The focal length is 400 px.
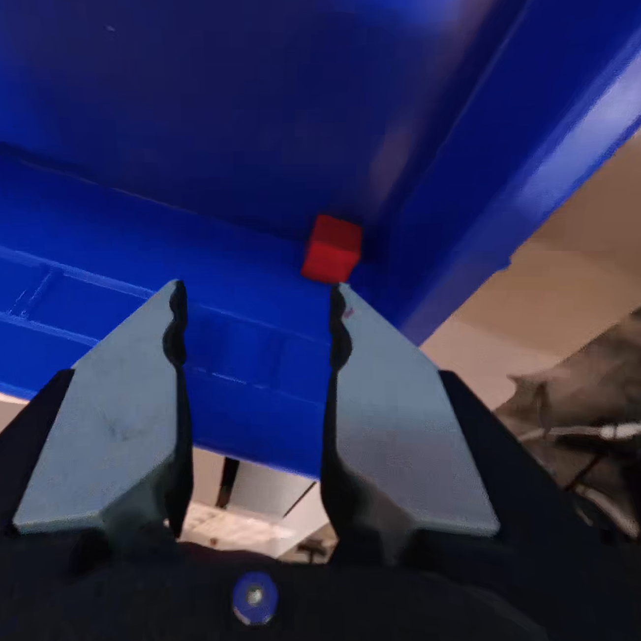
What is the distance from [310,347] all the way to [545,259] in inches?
4.27

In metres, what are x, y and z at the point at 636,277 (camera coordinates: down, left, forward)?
(-0.018, -0.130, 0.191)

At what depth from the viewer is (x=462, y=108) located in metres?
0.14

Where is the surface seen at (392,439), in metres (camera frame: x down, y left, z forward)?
(0.023, -0.013, 0.079)

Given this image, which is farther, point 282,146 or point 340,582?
point 282,146

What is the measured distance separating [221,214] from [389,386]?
0.412ft

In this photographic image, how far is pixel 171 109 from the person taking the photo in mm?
144

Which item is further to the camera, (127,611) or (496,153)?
(496,153)

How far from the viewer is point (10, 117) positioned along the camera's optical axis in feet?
0.49

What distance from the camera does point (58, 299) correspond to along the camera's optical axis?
13.8 centimetres

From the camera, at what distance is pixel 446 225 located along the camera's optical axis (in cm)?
13.1

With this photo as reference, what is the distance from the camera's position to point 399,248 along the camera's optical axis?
6.42 inches

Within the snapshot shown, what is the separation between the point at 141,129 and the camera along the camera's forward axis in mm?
150

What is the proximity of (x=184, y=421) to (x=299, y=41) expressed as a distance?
12.2cm

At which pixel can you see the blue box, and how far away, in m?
[94, 53], 0.130 m

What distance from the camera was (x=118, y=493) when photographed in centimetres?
6.1

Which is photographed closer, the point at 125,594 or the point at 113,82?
the point at 125,594

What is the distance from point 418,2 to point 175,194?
11.4 centimetres
